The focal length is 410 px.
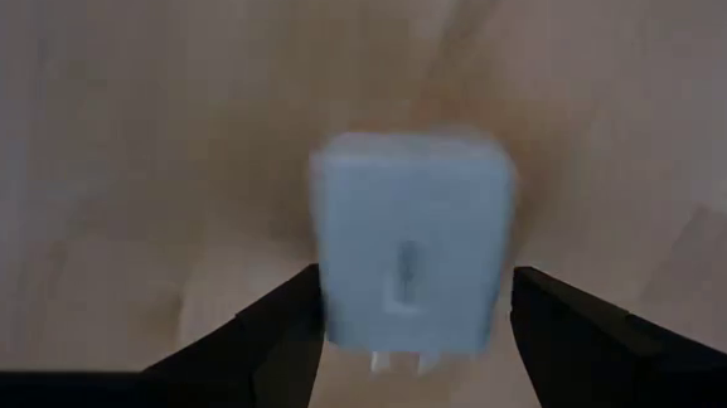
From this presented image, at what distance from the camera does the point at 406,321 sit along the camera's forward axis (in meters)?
0.09

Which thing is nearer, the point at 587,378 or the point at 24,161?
the point at 587,378

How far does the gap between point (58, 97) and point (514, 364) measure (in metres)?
0.16

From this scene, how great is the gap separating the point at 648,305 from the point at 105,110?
18.0 cm

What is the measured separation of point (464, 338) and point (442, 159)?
4.3 cm

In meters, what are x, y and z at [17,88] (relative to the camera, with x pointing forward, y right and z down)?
(0.102, -0.085, -0.028)

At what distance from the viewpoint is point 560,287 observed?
0.08m

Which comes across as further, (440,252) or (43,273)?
(43,273)

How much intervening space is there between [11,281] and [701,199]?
0.694 ft

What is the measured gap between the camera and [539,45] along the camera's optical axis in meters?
0.11

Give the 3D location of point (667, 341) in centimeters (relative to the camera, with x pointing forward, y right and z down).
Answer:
(6.1, 4.7, 2.1)

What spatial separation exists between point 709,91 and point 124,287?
18.1 centimetres

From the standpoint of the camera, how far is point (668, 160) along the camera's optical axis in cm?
12.1

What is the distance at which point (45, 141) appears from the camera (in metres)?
0.11

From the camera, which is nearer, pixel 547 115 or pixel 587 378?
pixel 587 378

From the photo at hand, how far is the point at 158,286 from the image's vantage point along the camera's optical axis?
0.403 feet

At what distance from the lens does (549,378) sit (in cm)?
8.1

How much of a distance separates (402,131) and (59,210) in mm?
97

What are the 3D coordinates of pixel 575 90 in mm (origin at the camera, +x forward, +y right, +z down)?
(111, 59, -32)

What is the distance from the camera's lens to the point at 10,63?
0.10 m

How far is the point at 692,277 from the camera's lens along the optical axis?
0.449 ft
